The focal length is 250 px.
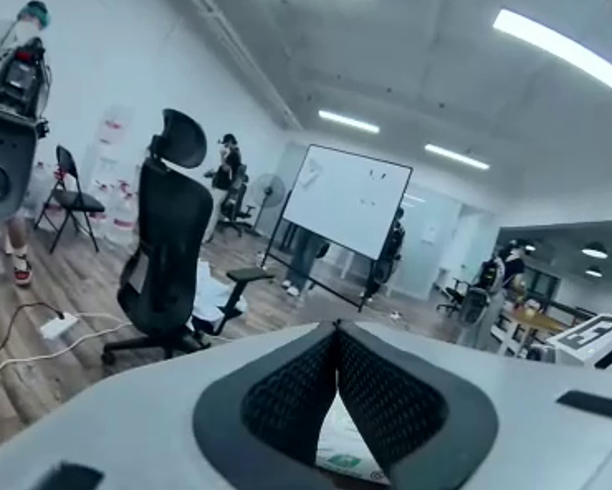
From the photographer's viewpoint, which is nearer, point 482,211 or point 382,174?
point 382,174

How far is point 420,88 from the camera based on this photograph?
11.456 feet

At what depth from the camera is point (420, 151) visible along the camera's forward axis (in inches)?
187.69

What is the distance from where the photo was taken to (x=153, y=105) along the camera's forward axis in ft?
8.449

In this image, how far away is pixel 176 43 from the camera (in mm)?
2365

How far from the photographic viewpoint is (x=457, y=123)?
374.6 cm

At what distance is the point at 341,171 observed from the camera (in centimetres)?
235.5

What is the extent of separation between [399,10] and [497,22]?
1.657m

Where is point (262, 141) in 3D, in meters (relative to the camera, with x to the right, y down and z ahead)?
(-0.985, -2.217, 5.093)

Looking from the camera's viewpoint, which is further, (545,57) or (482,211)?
(482,211)

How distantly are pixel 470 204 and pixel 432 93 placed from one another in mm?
2425

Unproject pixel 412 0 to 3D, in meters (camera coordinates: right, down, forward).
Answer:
(1.172, -2.707, 1.834)

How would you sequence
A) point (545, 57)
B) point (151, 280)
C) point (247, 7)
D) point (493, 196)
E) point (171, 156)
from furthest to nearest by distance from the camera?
point (493, 196) → point (247, 7) → point (545, 57) → point (151, 280) → point (171, 156)

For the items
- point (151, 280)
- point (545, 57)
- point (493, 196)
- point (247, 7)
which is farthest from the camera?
point (493, 196)

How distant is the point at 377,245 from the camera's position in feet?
7.019

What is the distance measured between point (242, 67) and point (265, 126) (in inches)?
67.19

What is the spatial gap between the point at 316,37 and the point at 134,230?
385.6cm

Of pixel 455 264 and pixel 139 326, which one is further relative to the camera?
pixel 455 264

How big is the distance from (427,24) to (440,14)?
10.08 inches

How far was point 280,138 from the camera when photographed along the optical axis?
569.7 cm

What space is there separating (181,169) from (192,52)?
67.64 inches

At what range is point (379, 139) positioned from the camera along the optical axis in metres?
4.982

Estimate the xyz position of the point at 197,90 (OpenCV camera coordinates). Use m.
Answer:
(-1.628, -2.172, 3.059)
